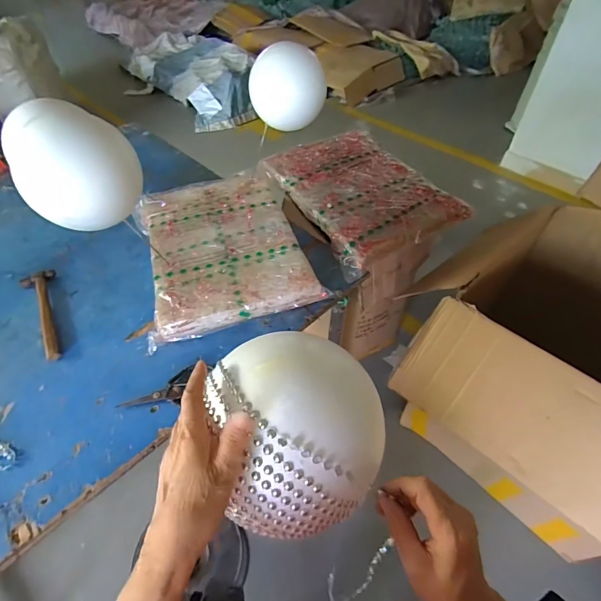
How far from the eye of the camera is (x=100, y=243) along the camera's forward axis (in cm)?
101.6

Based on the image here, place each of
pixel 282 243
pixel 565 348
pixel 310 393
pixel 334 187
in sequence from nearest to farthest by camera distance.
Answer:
pixel 310 393 → pixel 282 243 → pixel 334 187 → pixel 565 348

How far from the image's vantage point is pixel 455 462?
1.32m

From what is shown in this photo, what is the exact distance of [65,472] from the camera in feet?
2.04

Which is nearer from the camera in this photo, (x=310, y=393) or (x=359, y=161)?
(x=310, y=393)

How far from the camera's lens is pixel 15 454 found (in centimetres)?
64.9

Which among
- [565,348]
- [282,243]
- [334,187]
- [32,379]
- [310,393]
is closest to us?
[310,393]

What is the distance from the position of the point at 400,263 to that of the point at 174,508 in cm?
98.0

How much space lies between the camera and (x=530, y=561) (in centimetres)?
120.8

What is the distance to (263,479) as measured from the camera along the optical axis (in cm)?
30.1

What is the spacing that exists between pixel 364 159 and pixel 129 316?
814 millimetres

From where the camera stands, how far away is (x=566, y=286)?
120.8 centimetres

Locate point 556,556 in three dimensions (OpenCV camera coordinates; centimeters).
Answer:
(80.1, 80.1, 116.4)

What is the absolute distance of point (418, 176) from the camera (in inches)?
42.48

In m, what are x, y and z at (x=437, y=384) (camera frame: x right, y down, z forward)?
(0.310, 0.191, 0.844)

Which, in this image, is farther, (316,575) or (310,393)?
(316,575)

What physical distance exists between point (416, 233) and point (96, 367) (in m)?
0.79

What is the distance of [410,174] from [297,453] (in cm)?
98.1

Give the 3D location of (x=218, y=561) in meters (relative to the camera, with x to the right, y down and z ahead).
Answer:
(-0.221, 0.709, 1.009)

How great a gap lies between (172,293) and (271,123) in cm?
54.9

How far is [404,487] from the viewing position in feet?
0.98

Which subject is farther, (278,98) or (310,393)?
(278,98)

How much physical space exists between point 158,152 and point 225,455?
1358 millimetres
